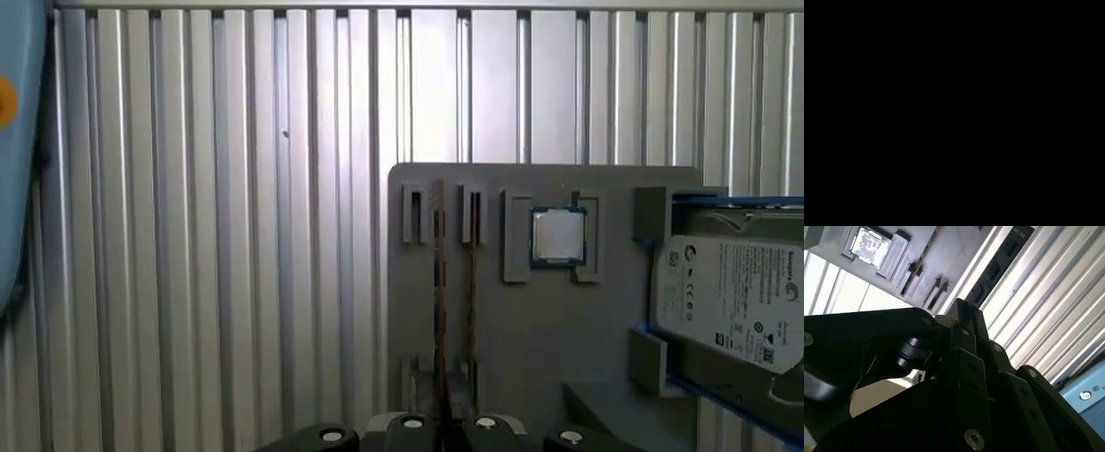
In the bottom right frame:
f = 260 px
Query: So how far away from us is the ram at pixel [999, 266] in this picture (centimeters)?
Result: 13.8
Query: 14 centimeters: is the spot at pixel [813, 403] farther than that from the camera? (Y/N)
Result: N.
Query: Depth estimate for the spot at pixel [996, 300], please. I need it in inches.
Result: 12.9
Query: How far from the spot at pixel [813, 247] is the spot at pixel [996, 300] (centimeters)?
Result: 22.7
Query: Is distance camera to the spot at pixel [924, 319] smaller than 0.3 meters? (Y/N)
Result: Y.
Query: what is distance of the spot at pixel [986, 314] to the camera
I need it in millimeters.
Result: 339
